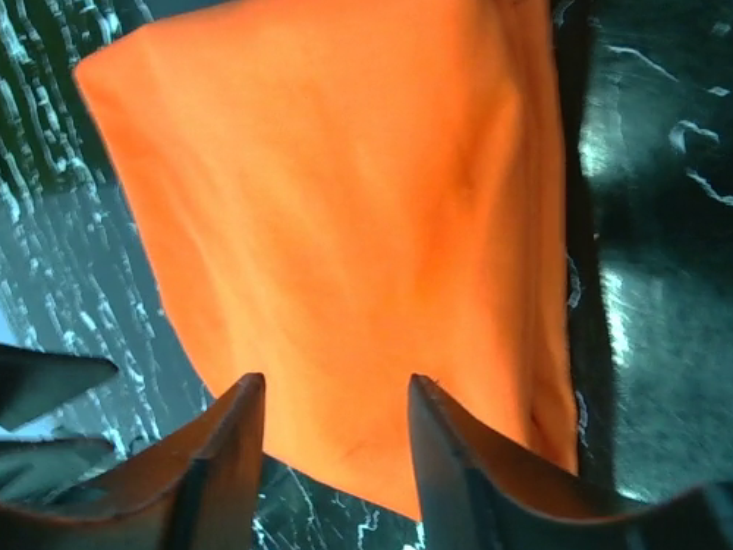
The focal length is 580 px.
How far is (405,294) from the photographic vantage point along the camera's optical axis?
0.590 feet

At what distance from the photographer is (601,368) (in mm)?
174

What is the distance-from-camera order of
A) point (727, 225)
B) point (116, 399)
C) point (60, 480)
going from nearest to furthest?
1. point (727, 225)
2. point (60, 480)
3. point (116, 399)

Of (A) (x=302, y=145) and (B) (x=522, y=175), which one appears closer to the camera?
(B) (x=522, y=175)

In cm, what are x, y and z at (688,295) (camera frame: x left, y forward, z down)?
(-8.3, 15.0, 0.5)

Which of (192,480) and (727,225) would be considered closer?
(192,480)

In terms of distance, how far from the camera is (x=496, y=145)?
14.8cm

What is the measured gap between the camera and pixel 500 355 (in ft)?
0.533

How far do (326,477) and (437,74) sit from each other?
16.4 cm

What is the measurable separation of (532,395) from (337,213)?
3.25 inches

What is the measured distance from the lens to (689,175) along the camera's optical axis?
14.1 cm

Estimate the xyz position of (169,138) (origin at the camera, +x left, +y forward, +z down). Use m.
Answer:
(0.083, 0.241, -0.057)

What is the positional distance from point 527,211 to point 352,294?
0.211 feet

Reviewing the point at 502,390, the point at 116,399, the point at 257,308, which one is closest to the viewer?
the point at 502,390

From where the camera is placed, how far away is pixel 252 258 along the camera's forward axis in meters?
0.219

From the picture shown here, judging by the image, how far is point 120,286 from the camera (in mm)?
413

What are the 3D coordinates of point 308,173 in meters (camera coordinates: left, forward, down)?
(0.018, 0.184, -0.032)

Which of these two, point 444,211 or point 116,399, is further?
point 116,399

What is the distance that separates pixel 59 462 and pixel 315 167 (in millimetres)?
191

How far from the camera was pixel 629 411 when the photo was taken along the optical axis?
17.3 centimetres

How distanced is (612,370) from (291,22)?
0.447ft

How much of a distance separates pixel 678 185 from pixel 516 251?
0.134 ft

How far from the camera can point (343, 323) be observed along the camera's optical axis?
0.199 metres
